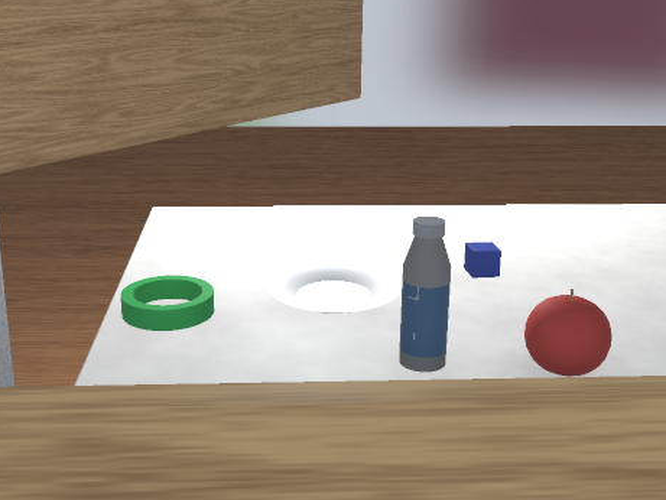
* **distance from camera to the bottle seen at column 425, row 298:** 32 in.
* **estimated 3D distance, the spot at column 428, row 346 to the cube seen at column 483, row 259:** 11 in.
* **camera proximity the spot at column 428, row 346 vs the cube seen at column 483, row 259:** The spot at column 428, row 346.
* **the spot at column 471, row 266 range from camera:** 43 in.
